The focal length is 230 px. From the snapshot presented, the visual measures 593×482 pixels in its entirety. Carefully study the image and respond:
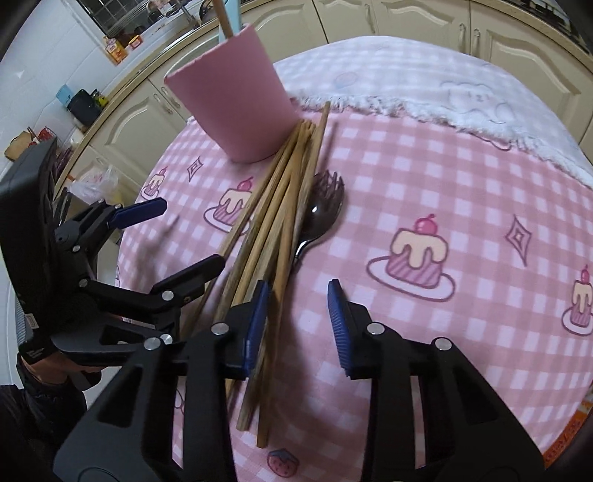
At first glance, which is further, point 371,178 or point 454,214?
point 371,178

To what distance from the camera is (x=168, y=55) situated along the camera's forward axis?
64.9 centimetres

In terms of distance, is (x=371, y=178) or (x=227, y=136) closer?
(x=371, y=178)

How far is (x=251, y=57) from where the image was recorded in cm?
12.7

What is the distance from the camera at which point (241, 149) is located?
0.188 meters

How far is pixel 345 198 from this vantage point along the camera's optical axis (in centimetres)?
15.4

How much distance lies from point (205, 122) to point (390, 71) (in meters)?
0.205

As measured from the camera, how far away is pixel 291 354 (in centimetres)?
12.3

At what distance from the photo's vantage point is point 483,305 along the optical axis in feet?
0.308

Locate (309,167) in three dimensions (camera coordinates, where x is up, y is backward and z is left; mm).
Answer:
(43, -160, -8)

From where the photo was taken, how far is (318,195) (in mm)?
158

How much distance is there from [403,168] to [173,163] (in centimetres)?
26.8

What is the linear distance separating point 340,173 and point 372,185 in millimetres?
27

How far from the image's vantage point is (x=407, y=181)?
14.3cm

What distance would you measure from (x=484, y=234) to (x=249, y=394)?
17.9 cm

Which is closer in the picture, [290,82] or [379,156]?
[379,156]

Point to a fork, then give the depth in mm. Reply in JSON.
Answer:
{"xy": [329, 183], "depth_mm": 159}

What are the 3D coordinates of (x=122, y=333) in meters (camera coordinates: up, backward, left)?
(-0.054, -0.083, 0.091)
